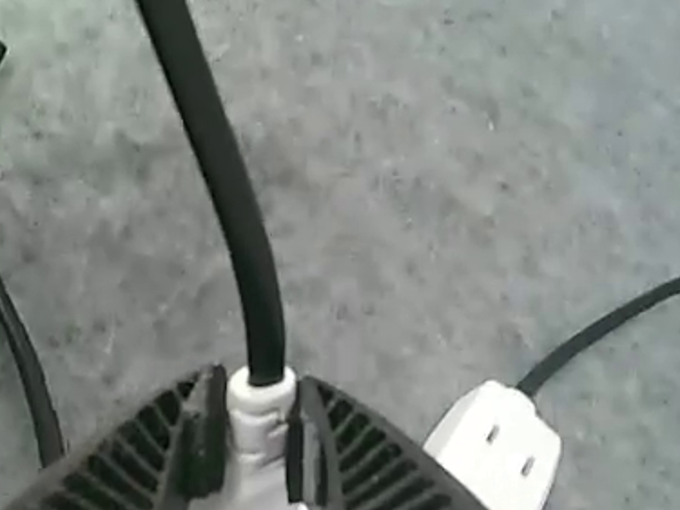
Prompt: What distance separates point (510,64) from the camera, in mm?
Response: 310 mm

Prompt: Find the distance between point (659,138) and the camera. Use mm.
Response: 322 mm

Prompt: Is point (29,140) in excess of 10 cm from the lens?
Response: yes

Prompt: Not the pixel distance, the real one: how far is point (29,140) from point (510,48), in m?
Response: 0.183 m

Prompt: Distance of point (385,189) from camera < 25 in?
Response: yes

